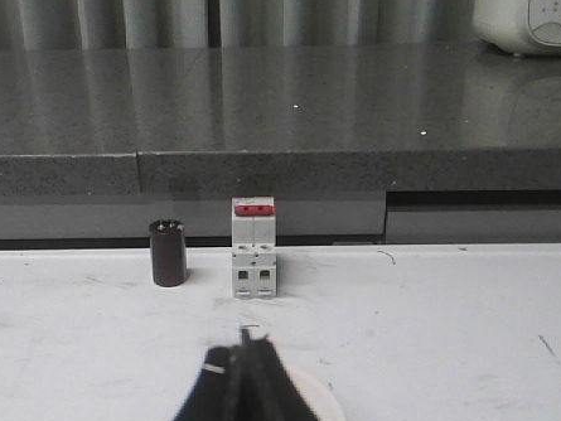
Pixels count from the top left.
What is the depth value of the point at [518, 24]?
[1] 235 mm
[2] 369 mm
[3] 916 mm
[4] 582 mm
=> [3]
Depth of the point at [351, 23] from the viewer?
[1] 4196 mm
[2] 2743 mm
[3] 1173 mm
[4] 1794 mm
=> [3]
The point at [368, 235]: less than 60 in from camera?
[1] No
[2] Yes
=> [2]
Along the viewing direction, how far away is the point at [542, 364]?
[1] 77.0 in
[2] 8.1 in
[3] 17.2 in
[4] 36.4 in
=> [3]
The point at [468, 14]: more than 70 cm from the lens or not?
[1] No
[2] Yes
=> [2]
